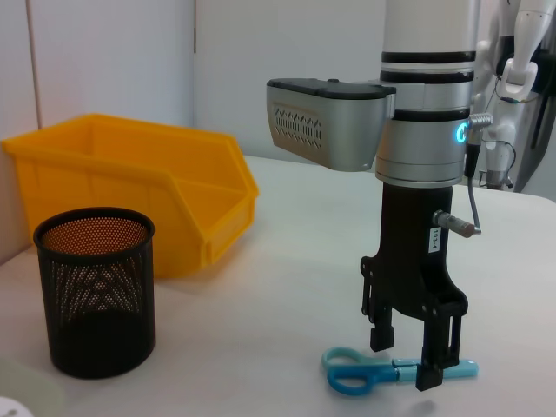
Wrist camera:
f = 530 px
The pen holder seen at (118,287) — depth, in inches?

14.8 in.

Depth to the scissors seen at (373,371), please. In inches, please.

16.1 in.

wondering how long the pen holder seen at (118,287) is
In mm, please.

128 mm.

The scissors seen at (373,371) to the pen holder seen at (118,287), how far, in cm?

20.1 cm.

